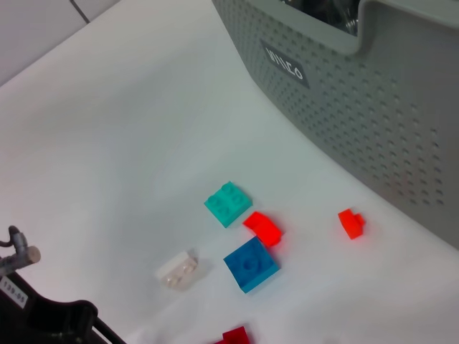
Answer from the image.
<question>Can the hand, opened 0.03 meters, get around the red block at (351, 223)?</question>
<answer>Yes</answer>
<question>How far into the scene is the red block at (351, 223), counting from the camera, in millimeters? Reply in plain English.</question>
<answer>Looking through the camera, the red block at (351, 223) is about 313 millimeters away.</answer>
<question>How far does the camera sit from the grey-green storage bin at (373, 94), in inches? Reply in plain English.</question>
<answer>The depth of the grey-green storage bin at (373, 94) is 8.8 inches.</answer>
